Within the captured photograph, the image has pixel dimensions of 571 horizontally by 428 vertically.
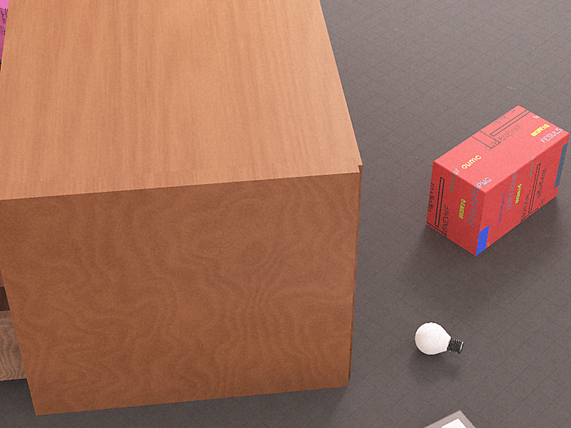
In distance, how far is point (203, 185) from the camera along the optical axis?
785 millimetres

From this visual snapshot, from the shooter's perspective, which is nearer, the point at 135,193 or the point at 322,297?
the point at 135,193

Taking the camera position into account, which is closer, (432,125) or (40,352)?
(40,352)

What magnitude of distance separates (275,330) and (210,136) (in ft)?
0.564

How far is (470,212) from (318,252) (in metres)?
0.250

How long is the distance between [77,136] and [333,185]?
0.192 m

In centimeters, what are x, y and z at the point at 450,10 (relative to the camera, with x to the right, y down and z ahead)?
(20.4, -25.2, 139.1)

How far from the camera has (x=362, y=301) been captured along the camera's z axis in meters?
1.026

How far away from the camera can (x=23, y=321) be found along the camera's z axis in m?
0.855

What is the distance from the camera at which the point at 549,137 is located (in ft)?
3.523

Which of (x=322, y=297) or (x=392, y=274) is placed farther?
(x=392, y=274)

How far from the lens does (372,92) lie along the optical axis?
1264mm

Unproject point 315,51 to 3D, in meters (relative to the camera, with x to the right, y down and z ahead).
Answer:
(0.024, -0.131, 0.906)

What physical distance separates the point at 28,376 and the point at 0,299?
0.418 ft

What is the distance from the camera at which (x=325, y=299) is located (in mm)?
877

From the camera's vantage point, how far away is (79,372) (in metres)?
0.901

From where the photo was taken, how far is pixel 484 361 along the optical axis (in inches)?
38.30
